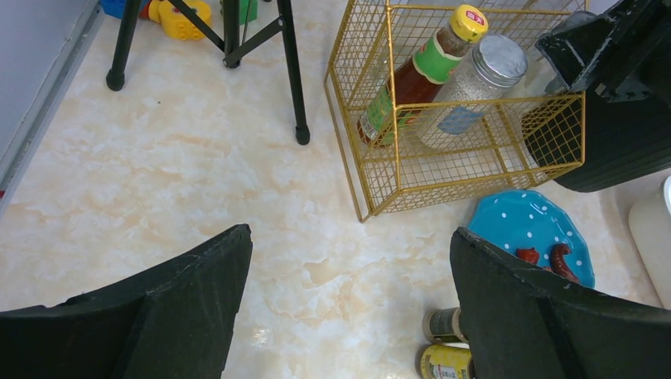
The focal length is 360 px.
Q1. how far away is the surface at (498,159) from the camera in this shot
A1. Maybe 21.3 in.

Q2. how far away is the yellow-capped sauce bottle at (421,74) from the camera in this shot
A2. Maybe 13.3 in.

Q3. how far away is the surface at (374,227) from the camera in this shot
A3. Maybe 17.8 in.

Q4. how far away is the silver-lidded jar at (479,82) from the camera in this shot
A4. Maybe 14.0 in.

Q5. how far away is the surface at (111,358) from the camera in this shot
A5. Maybe 2.5 in.

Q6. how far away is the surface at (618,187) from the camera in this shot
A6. Maybe 23.0 in.

